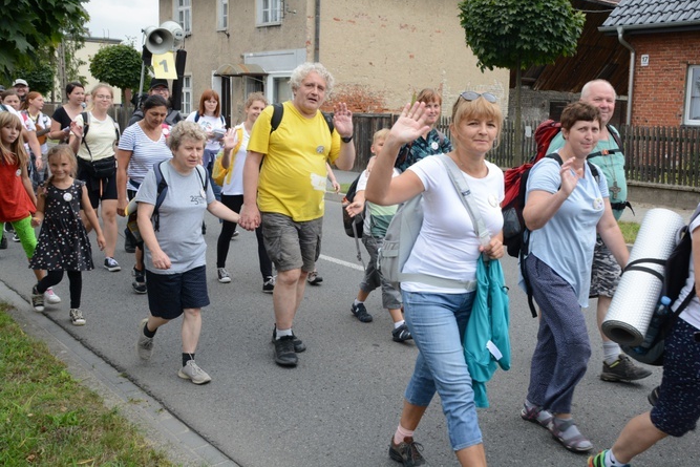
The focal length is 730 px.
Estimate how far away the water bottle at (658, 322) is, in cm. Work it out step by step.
Edge pixels: (667, 296), (648, 349)
Real span ≈ 23.0 cm
Apparent span = √((667 − 648)² + (349 − 296)²) = 56 px
Distance = focal length × real span ÷ apparent span = 730 × 23.0 ÷ 56 = 299.8 cm
